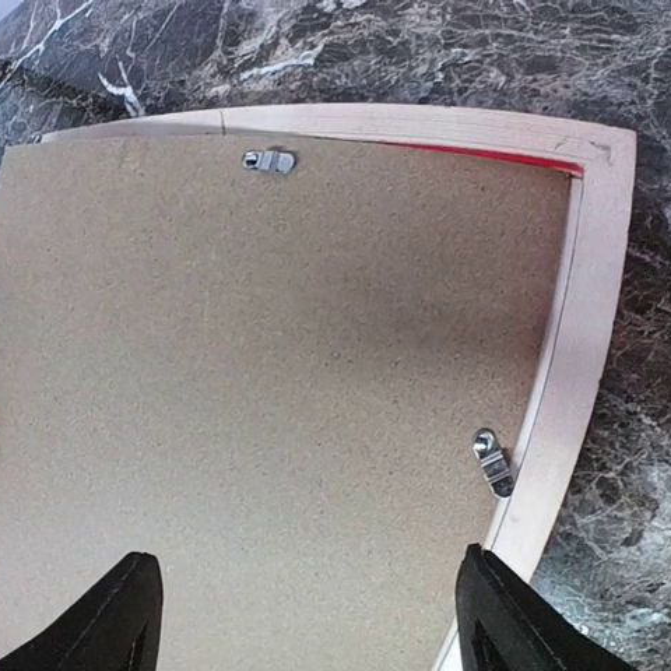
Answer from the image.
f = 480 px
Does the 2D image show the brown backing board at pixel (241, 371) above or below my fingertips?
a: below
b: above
b
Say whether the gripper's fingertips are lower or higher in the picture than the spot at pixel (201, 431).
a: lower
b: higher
a
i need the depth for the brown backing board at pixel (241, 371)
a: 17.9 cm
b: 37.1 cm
a
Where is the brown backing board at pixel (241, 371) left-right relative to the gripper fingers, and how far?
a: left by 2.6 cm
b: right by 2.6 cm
a
